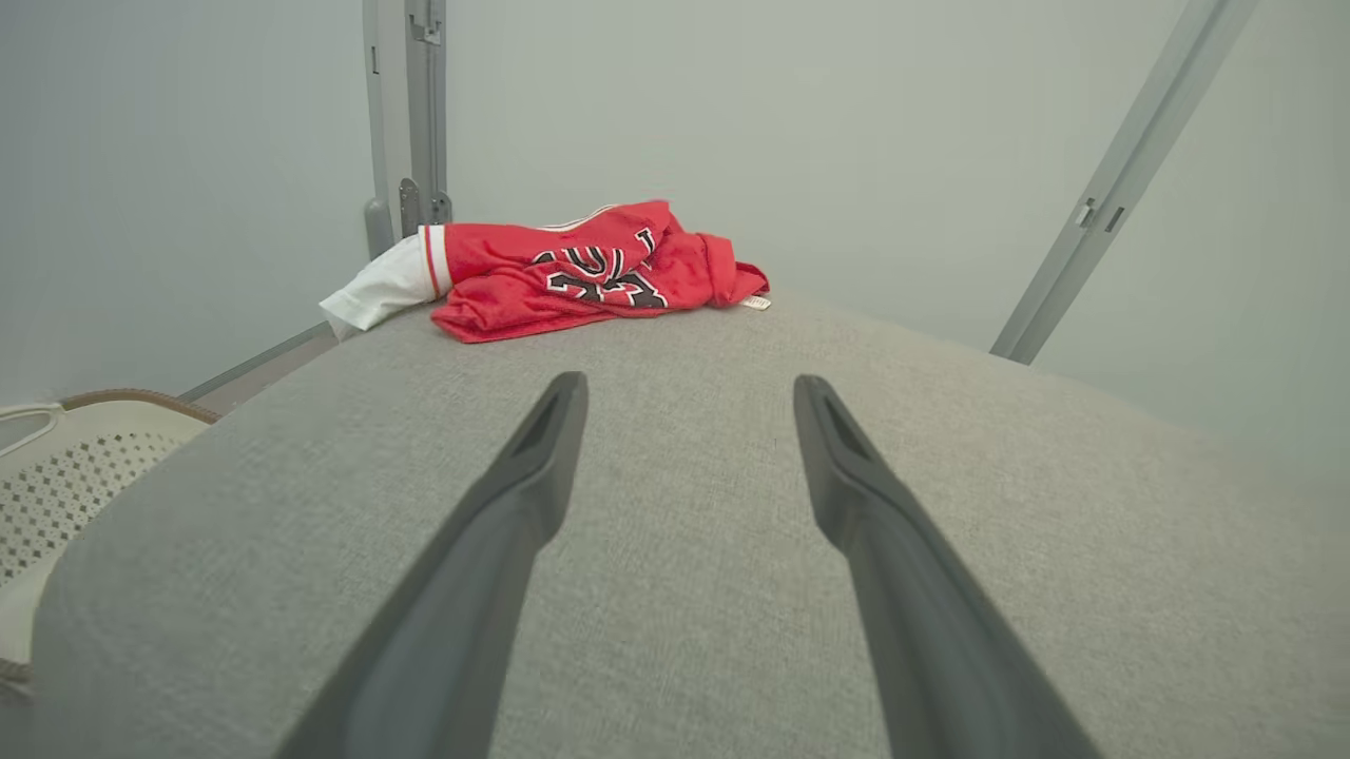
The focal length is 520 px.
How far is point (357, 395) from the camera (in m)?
0.29
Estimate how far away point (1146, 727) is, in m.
0.21
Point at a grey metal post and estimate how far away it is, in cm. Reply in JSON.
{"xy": [416, 117], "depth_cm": 82.8}
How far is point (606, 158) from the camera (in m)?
0.83
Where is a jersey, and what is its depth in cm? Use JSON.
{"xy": [569, 270], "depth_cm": 39.4}
